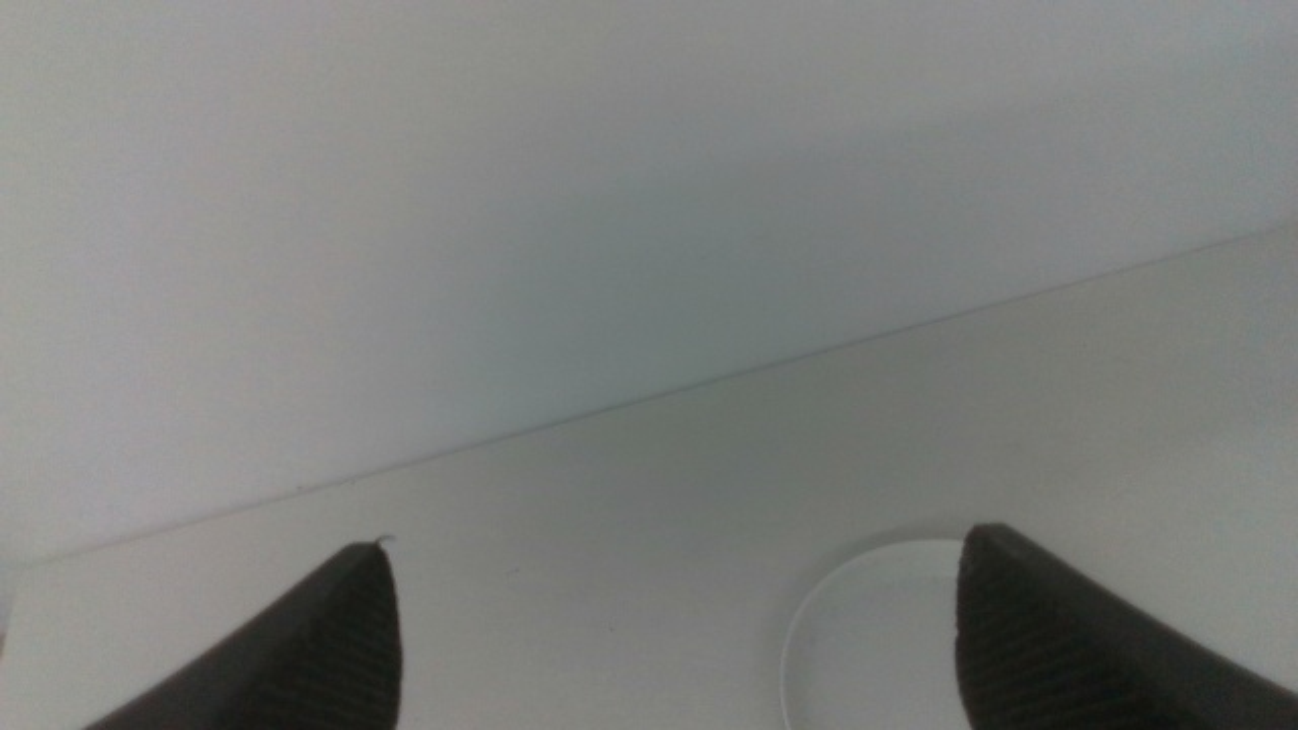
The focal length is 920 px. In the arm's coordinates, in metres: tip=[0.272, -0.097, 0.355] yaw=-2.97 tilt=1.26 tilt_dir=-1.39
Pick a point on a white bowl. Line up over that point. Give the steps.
White bowl: at (873, 639)
Where the gripper would land: below the picture
Gap right in the picture ≈ 0.102 m
Gap up in the picture ≈ 0.216 m
Picture right, in the arm's axes = (cos(yaw), sin(yaw)) = (cos(-2.97), sin(-2.97)) = (-0.985, -0.171)
Picture up, in the arm's axes = (-sin(yaw), cos(yaw)) = (0.171, -0.985)
Move = gap right × picture right + gap up × picture up = 0.102 × (-0.985, -0.171) + 0.216 × (0.171, -0.985) = (-0.064, -0.230) m
Target = tip + move = (0.272, -0.097) + (-0.064, -0.230) = (0.208, -0.327) m
Distance to move = √((-0.064)² + (-0.230)²) = 0.239 m
Lined up to begin with (within 0.02 m)? 0.239 ≥ 0.02, so no
